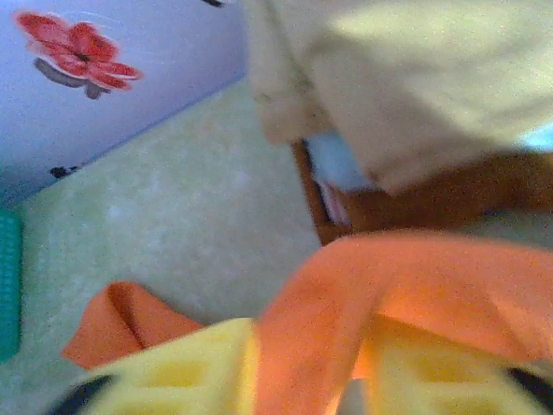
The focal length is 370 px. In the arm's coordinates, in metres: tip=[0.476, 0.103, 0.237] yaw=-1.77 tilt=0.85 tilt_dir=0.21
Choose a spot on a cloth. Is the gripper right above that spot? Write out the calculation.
Cloth: pixel (431, 64)
Spot straight below the gripper: (424, 318)
Gap right in the picture: about 0.037 m
Gap up in the picture: about 0.110 m
Picture right, in the arm's axes = (cos(yaw), sin(yaw)) = (cos(-1.77), sin(-1.77)) = (-0.198, -0.980)
Picture up, in the arm's axes = (-sin(yaw), cos(yaw)) = (0.980, -0.198)
Move = gap right * picture right + gap up * picture up = 0.037 * (-0.198, -0.980) + 0.110 * (0.980, -0.198) = (0.100, -0.058) m
New position = tip + move = (0.476, 0.103) + (0.100, -0.058) = (0.576, 0.045) m
Distance to move = sqrt(0.100^2 + (-0.058)^2) = 0.116 m
Lined up (within 0.02 m)? 0.116 >= 0.02, so no
